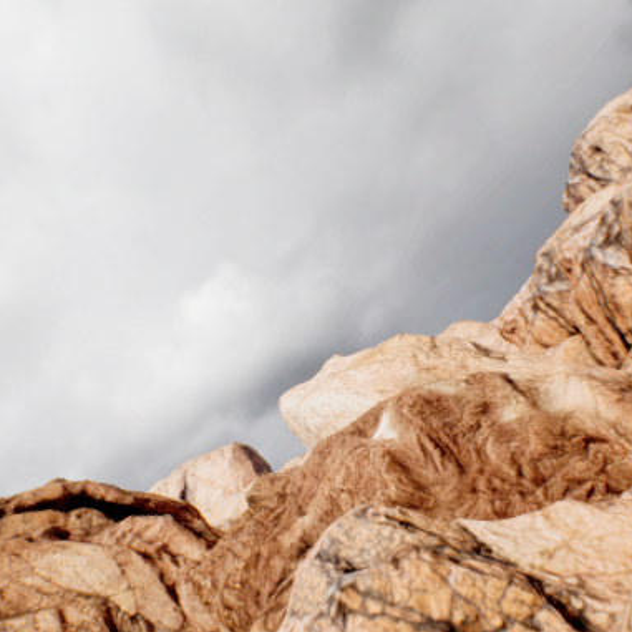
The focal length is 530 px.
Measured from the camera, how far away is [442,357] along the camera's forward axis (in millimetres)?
35873

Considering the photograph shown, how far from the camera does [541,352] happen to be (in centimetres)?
6249

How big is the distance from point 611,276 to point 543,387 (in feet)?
68.9

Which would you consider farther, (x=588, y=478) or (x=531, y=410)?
(x=531, y=410)

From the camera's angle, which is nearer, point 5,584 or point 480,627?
point 480,627

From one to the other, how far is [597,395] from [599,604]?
1151cm

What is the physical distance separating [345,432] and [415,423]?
4.49 m

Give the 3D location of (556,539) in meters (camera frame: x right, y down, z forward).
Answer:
(9.82, 9.18, 20.82)

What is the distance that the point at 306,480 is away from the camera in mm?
26177

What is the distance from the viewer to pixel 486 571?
1807 centimetres

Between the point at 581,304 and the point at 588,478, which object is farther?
the point at 581,304

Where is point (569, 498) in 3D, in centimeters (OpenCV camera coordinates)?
(1128, 816, 2276)

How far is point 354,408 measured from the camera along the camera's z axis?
1421 inches

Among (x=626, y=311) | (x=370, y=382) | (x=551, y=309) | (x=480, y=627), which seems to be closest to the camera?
(x=480, y=627)

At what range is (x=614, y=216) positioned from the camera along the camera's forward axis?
44.8 meters

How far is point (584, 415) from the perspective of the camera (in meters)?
26.2

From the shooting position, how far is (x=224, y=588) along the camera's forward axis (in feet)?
80.3

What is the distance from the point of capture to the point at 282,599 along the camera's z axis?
2166 cm

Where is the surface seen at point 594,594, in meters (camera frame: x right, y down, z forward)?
(9.86, 9.89, 17.92)

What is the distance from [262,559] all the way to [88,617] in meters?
7.56

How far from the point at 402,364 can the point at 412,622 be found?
21.0 m

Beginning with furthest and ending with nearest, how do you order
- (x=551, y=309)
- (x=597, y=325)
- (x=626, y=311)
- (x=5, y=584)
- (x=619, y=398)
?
(x=551, y=309) → (x=597, y=325) → (x=626, y=311) → (x=619, y=398) → (x=5, y=584)

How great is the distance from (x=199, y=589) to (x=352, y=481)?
381 inches
